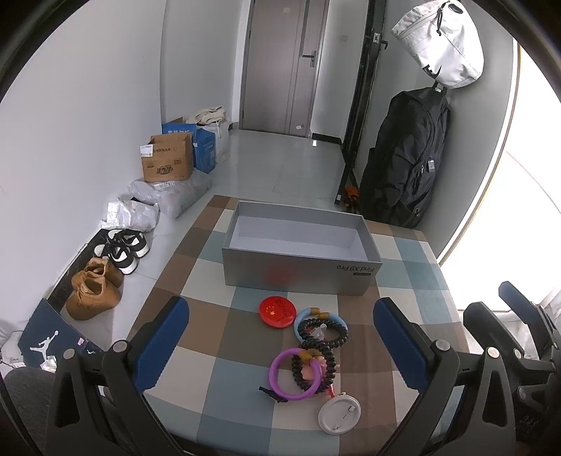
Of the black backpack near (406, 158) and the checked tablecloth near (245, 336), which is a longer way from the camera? The black backpack is deeper.
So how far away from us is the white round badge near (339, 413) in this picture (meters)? About 0.143 m from the camera.
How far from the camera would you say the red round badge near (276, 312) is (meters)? Somewhere near 0.229 m.
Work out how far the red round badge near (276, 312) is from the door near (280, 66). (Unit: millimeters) Best guess: 2490 mm.
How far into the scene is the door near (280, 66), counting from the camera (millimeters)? The door near (280, 66) sits about 1788 mm away.
